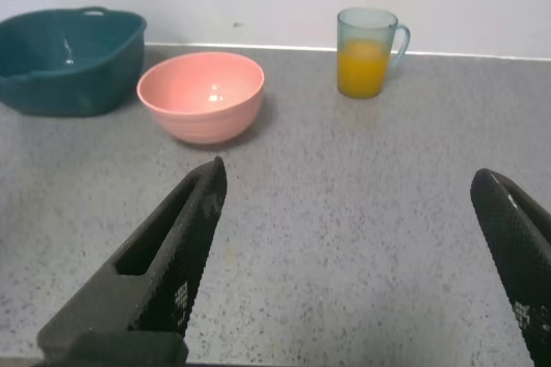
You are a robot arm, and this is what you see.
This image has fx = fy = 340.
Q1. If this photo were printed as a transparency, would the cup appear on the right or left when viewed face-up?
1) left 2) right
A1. 2

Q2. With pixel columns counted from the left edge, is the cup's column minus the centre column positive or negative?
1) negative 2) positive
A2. 2

